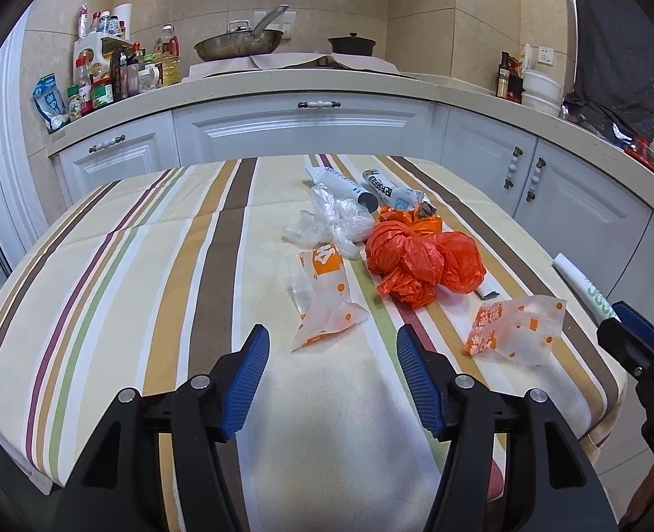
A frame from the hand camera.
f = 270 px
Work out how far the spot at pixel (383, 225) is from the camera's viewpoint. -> Roughly 19.2 cm.
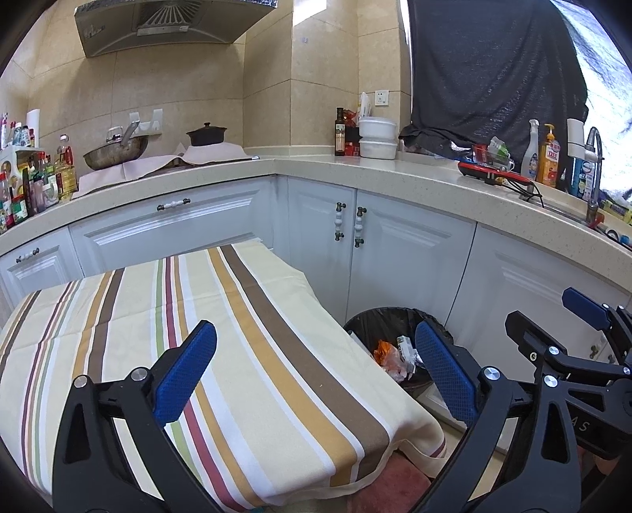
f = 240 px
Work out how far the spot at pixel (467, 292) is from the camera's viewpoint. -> Roughly 48.4 cm.
